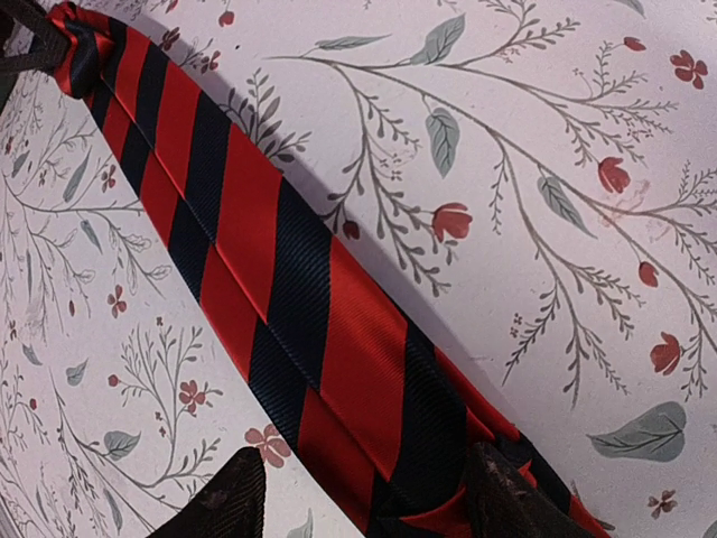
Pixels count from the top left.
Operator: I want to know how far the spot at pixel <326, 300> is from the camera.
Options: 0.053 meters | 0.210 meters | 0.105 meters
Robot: 0.105 meters
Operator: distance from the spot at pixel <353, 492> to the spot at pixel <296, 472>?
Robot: 0.024 meters
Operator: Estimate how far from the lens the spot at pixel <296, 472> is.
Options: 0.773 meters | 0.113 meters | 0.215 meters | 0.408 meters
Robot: 0.113 meters
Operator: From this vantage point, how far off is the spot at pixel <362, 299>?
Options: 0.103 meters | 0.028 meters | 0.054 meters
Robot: 0.103 meters
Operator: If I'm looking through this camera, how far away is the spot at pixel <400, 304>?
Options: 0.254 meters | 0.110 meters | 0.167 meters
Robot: 0.110 meters
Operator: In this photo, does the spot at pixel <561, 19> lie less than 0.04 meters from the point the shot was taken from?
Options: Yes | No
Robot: No
